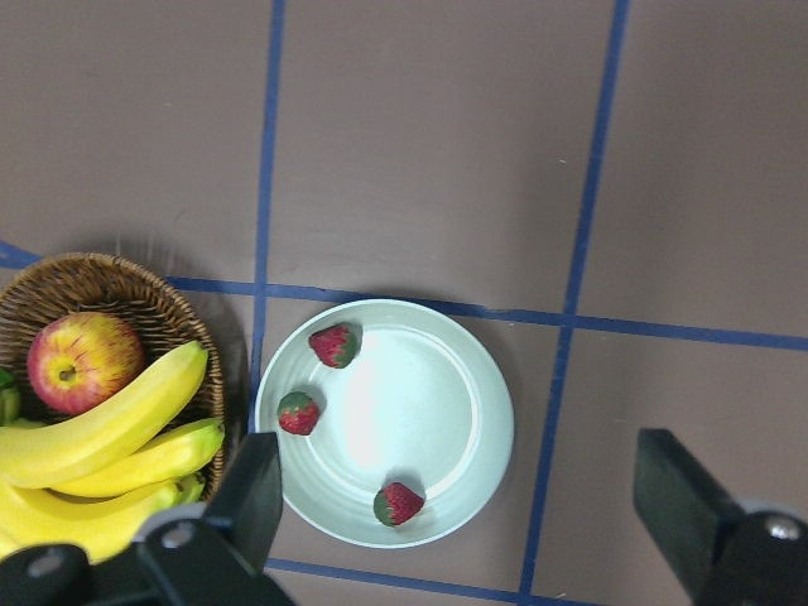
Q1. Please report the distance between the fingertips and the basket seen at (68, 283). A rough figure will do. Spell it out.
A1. forty-one centimetres

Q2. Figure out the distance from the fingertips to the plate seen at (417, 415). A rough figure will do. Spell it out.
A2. thirty-one centimetres

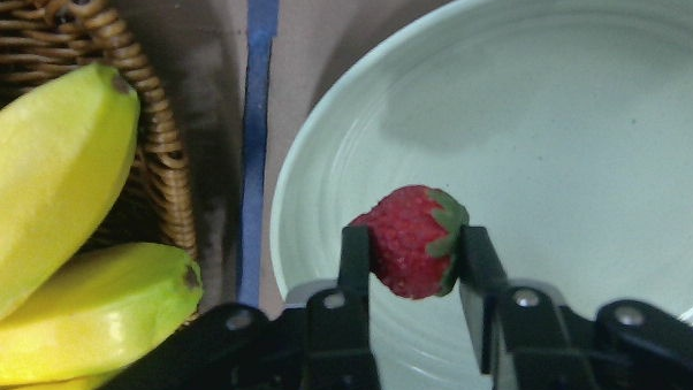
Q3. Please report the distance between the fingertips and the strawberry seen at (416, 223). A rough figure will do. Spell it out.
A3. two centimetres

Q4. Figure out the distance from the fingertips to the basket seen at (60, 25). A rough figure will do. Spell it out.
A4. thirteen centimetres

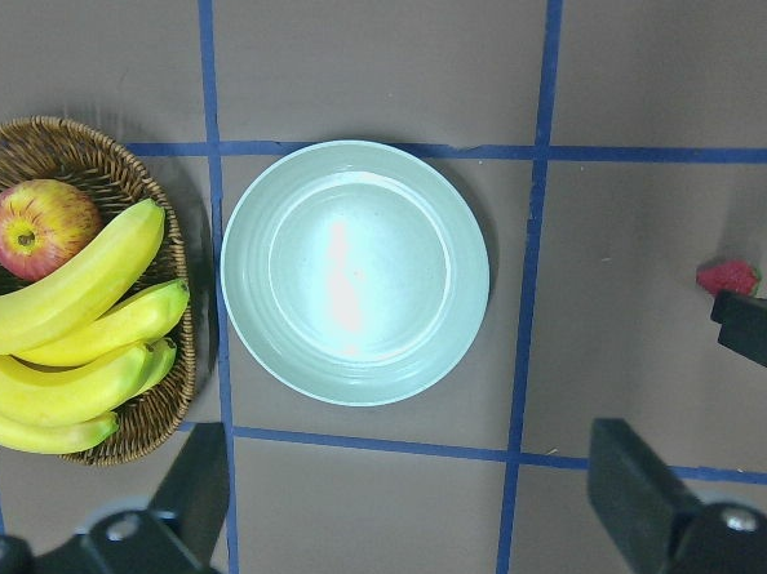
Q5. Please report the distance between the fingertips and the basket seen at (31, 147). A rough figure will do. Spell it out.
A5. forty-two centimetres

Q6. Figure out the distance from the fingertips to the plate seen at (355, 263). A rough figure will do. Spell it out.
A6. thirty centimetres

